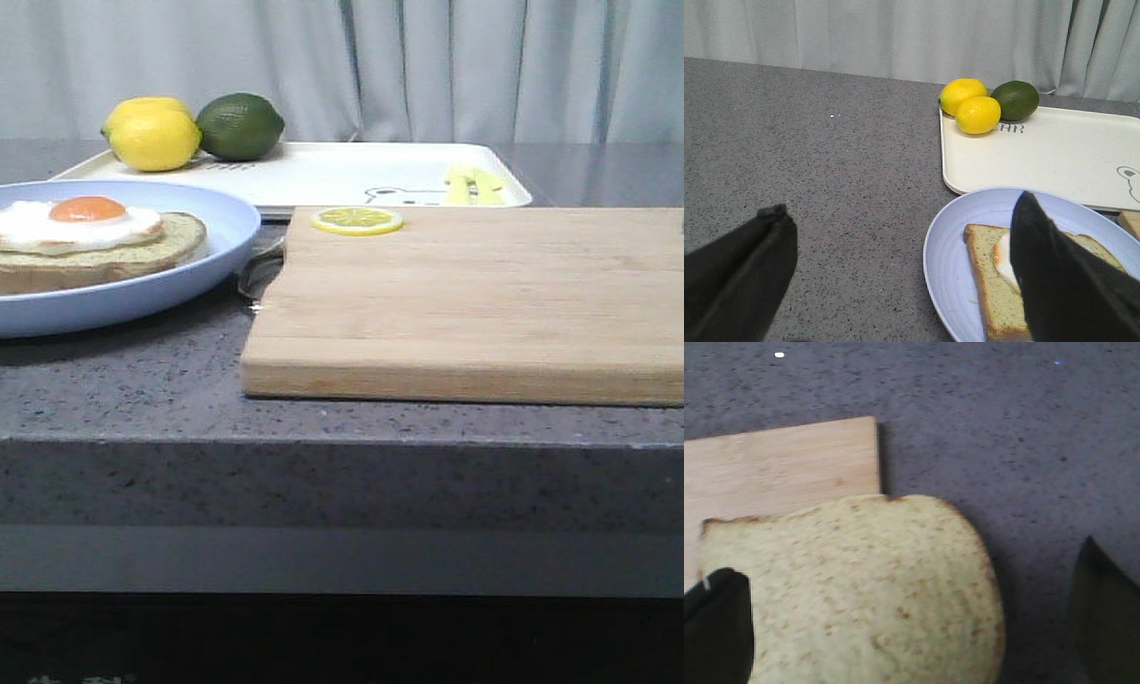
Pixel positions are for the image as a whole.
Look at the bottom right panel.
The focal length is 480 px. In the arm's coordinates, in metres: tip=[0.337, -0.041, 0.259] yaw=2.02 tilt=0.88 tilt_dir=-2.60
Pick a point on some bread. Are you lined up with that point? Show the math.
Bread: at (873, 607)
Spot straight below the gripper: (939, 665)
Gap right in the picture ≈ -0.030 m
Gap up in the picture ≈ 0.027 m
Picture right, in the arm's axes = (cos(yaw), sin(yaw)) = (cos(2.02), sin(2.02)) = (-0.434, 0.901)
Picture up, in the arm's axes = (-sin(yaw), cos(yaw)) = (-0.901, -0.434)
Move = gap right · picture right + gap up · picture up = -0.030 · (-0.434, 0.901) + 0.027 · (-0.901, -0.434) = (-0.011, -0.039) m
New position = tip + move = (0.337, -0.041) + (-0.011, -0.039) = (0.326, -0.080) m
Length of the move = √((-0.011)² + (-0.039)²) = 0.041 m
Lined up (within 0.02 m)? 0.041 ≥ 0.02, so no
